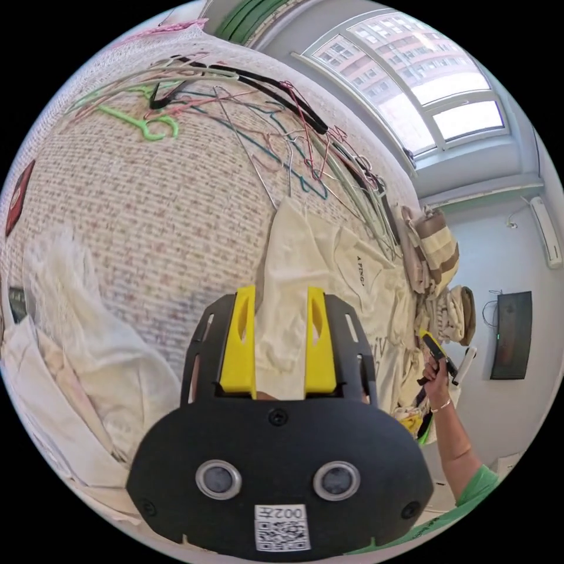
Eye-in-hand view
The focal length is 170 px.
What's the distance from my viewpoint to the cream-white short-sleeve cotton shirt at <329, 276>?

About 330 mm.

Guess how far point <289, 329> is from the lens.

About 264 mm.

What's the depth of point <340, 382> in this frame?

About 62 mm.

between point <203, 254> and point <315, 280> which is further from camera

Point <315, 280>.

